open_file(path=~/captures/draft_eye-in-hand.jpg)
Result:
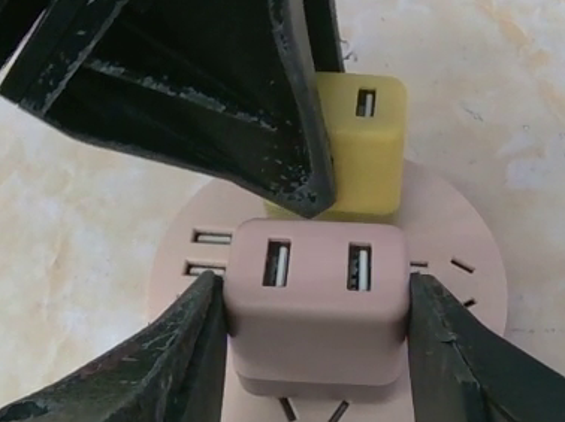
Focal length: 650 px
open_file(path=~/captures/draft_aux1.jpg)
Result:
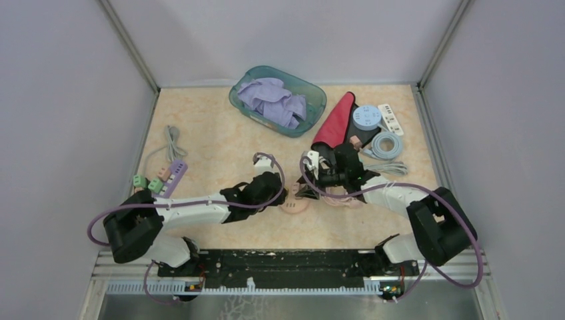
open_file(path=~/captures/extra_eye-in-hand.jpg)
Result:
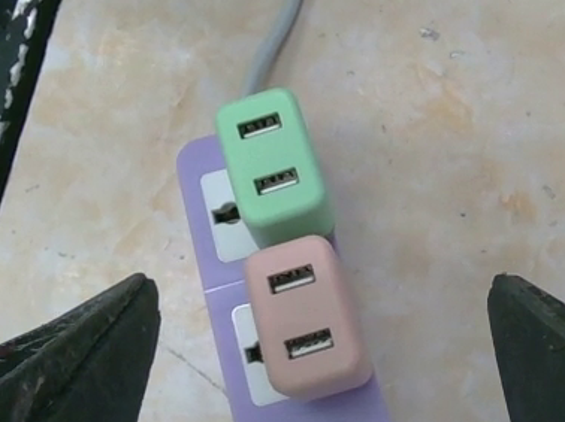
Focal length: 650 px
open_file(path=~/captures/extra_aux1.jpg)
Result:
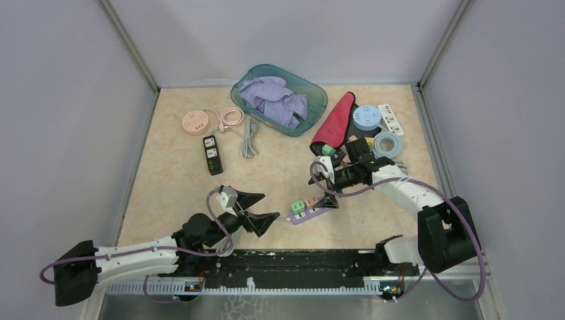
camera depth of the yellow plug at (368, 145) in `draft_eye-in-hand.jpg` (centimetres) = 17.0
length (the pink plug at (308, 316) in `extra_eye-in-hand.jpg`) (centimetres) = 4.2
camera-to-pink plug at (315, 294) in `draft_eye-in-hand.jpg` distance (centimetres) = 13.5
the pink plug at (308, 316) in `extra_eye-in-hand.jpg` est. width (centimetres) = 2.6
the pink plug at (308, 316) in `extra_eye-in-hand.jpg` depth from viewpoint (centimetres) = 17.0
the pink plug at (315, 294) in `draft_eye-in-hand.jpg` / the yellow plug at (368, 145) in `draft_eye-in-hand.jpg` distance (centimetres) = 5.0
